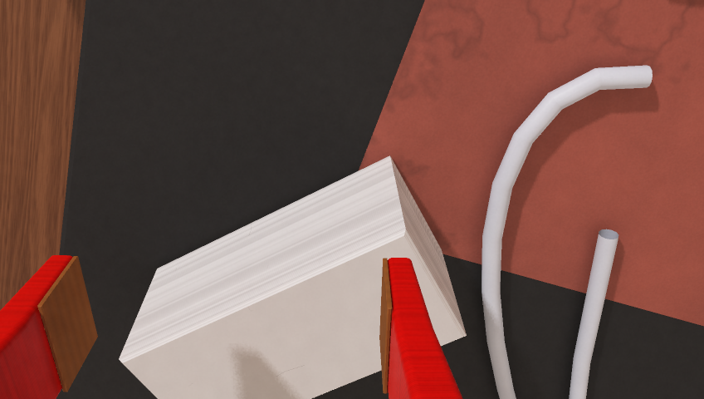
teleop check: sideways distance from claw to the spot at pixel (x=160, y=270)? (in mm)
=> left by 42 millimeters
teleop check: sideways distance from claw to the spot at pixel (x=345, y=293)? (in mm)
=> right by 24 millimeters
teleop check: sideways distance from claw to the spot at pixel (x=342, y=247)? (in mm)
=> right by 23 millimeters
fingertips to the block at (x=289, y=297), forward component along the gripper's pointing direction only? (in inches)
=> about 1.1 inches
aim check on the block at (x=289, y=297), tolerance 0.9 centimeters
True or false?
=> false
